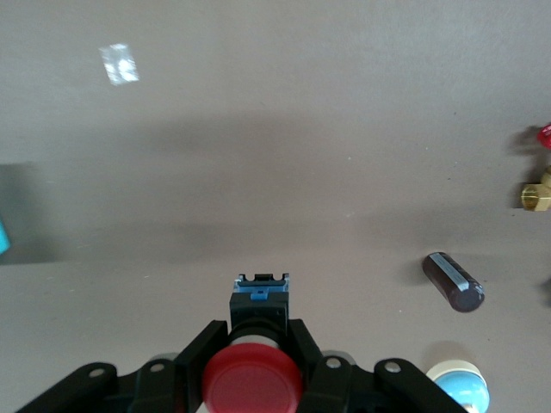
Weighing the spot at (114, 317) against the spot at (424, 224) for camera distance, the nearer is the spot at (424, 224).
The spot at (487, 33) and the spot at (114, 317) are 18 inches apart.
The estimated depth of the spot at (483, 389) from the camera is 14 inches.
